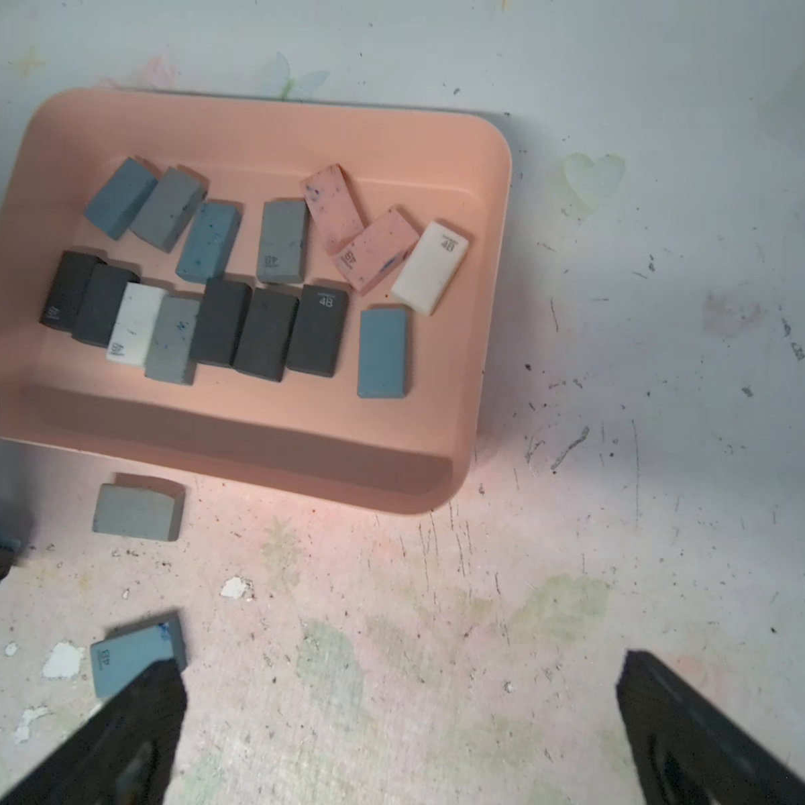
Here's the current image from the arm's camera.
Q: 0.3 m forward along the gripper axis — would that still leave it short of the storage box @ (x=485, y=292)?
A: No.
Q: Sideways move to line up with the storage box @ (x=485, y=292), please. Use m.
A: Right by 0.048 m.
Q: In the gripper's camera frame: up or down to point at the storage box @ (x=485, y=292)?
A: Up.
